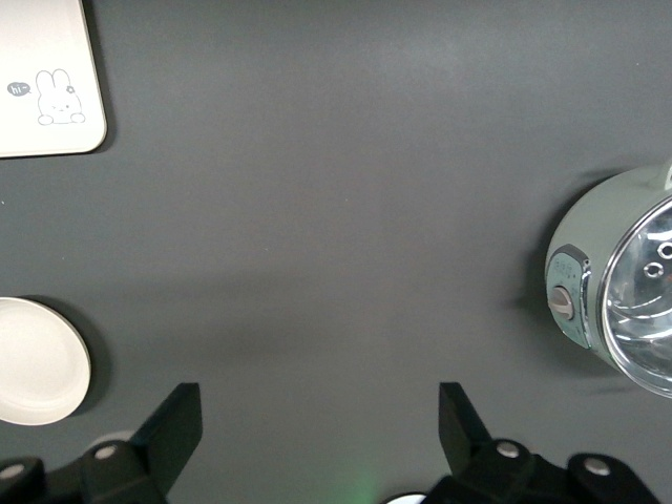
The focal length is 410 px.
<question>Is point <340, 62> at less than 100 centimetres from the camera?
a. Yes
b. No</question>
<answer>a. Yes</answer>
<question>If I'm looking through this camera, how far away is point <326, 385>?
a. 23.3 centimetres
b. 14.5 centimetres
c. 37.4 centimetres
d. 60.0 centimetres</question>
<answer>d. 60.0 centimetres</answer>
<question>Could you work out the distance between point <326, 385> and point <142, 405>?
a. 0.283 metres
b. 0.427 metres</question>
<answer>a. 0.283 metres</answer>
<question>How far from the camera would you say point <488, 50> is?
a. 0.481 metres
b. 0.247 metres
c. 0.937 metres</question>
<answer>a. 0.481 metres</answer>
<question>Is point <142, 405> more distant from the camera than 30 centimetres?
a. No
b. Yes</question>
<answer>b. Yes</answer>
